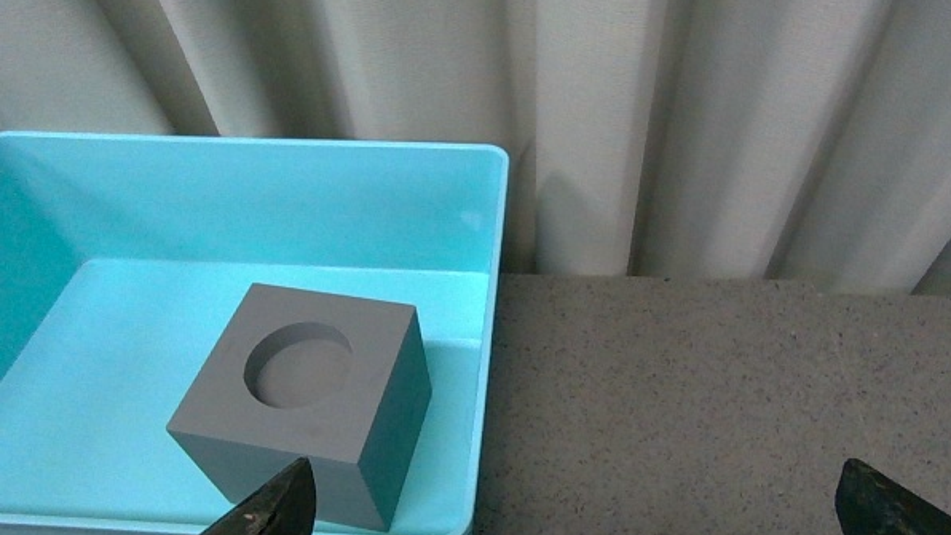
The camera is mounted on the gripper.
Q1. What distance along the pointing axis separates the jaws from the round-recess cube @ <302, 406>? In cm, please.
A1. 16.2

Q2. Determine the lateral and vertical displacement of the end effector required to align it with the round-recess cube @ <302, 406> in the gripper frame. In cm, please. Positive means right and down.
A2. -10.6, 10.7

